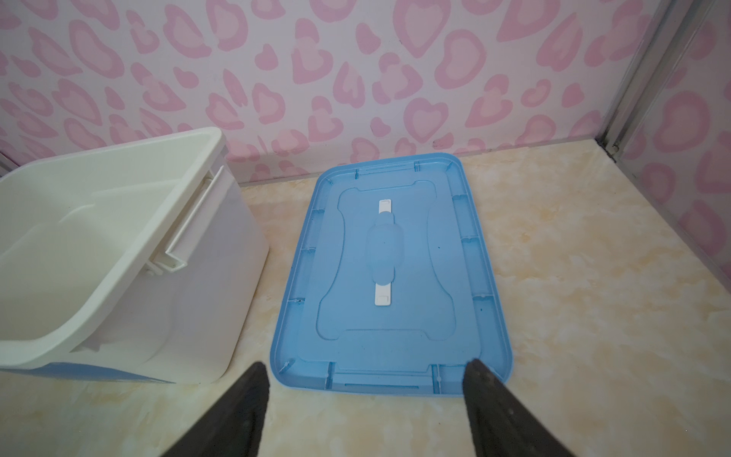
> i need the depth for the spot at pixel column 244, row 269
Somewhere near 32.1 cm.
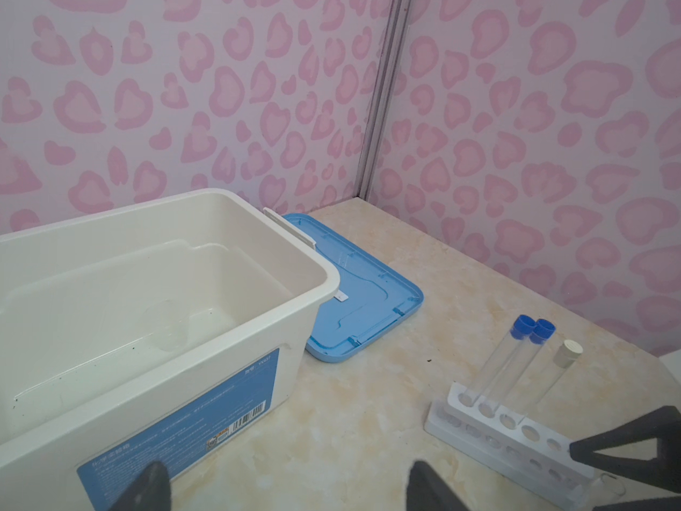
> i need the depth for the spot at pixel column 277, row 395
Somewhere near 39.1 cm.
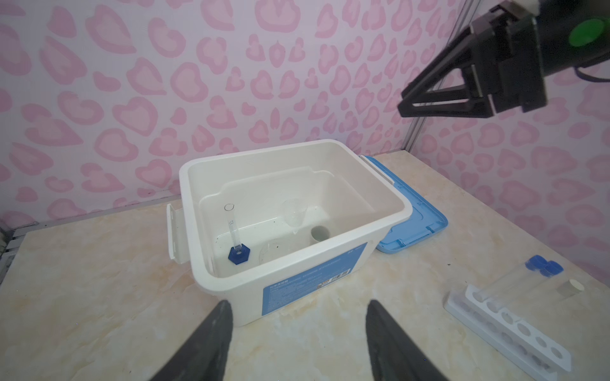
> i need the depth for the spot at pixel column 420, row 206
Somewhere near 60.4 cm.
